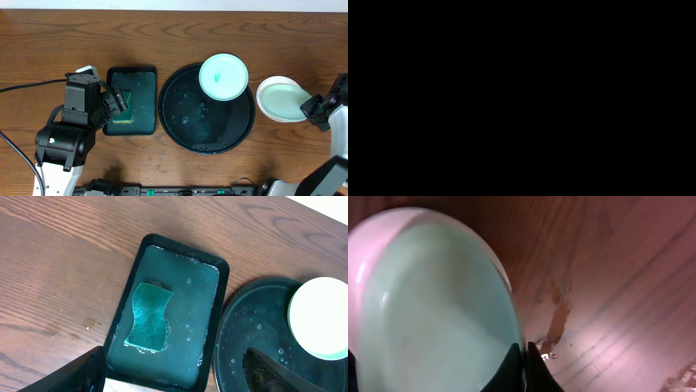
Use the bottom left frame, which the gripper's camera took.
- depth separation the spot at pixel [93, 365] to the spot at pixel [291, 274]: 36.6 centimetres
- the dark green rectangular tray at [190, 305] z-depth: 36.6 centimetres
- the green sponge at [149, 317] depth estimate: 31.9 centimetres
